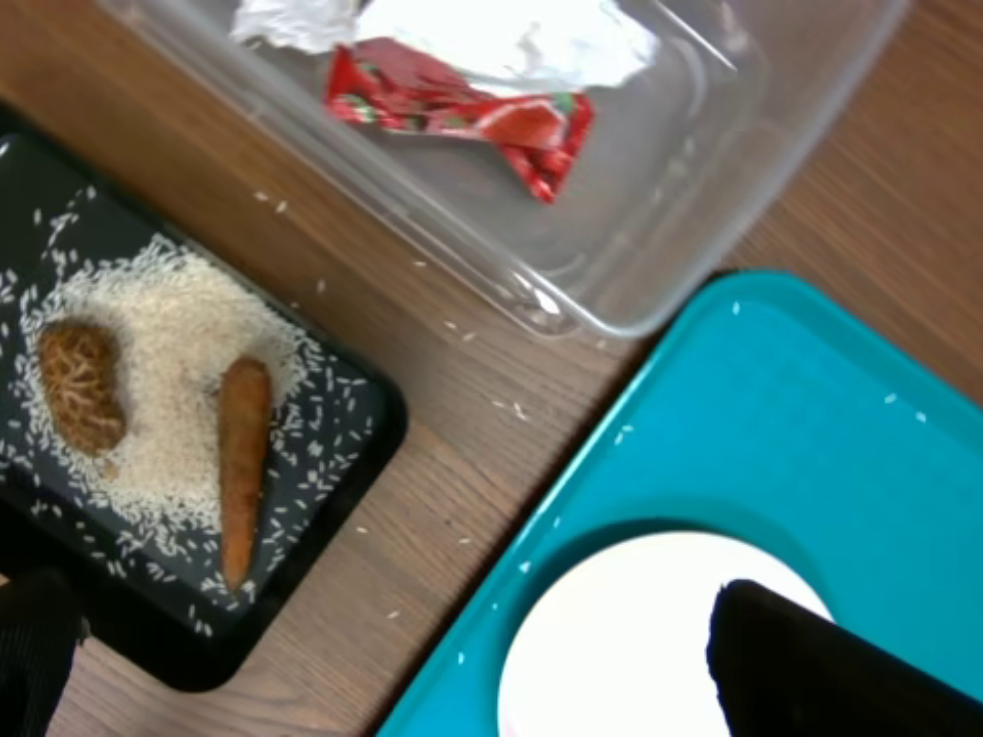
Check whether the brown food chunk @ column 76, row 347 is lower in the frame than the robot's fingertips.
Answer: no
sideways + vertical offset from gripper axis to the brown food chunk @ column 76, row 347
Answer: left: 0.15 m / down: 0.06 m
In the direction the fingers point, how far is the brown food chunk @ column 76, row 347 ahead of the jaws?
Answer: around 0.22 m
